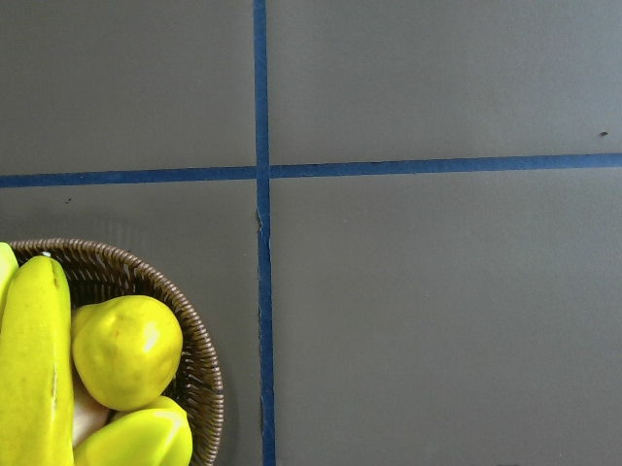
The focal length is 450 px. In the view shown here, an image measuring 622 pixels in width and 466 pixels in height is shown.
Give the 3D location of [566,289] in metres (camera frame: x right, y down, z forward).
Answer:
(0.193, 0.044, 0.341)

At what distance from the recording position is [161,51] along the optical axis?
35.8 cm

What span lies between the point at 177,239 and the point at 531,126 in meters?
0.287

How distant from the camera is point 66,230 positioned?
36.3 cm

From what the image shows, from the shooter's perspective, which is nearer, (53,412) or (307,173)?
(53,412)

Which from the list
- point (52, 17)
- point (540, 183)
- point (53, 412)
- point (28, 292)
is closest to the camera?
point (53, 412)

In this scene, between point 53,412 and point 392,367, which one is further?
point 392,367

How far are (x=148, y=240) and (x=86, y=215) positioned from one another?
55 millimetres

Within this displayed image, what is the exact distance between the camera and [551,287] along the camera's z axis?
1.119 feet

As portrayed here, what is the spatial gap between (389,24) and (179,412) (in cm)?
32.4

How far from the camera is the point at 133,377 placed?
0.278m

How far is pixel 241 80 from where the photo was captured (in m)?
0.354

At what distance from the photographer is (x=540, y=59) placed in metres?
0.340

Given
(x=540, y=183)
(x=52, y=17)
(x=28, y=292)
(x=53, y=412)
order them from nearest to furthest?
(x=53, y=412)
(x=28, y=292)
(x=540, y=183)
(x=52, y=17)

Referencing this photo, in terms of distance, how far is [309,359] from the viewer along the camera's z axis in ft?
1.156

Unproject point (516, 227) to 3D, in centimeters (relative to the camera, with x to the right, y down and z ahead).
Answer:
(15.6, -0.3, 34.2)

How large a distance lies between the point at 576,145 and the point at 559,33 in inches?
3.39

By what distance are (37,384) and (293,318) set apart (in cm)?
17.3

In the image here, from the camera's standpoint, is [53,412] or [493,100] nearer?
[53,412]

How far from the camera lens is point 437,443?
34.7 cm

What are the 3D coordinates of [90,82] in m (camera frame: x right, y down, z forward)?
(-0.178, -0.121, 0.362)

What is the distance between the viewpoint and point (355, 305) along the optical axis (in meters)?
0.350

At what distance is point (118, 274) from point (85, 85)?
0.156m
